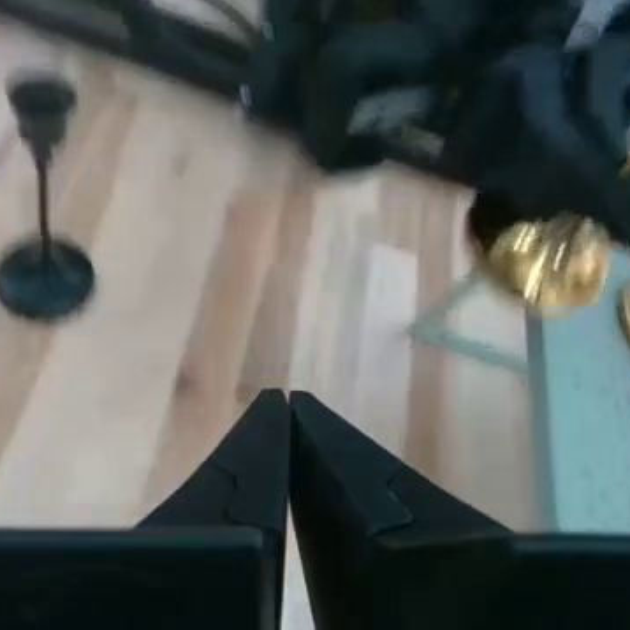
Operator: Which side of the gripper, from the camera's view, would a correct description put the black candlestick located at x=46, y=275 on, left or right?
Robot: Left
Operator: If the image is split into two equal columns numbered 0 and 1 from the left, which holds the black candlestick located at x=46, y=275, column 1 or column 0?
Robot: Column 0
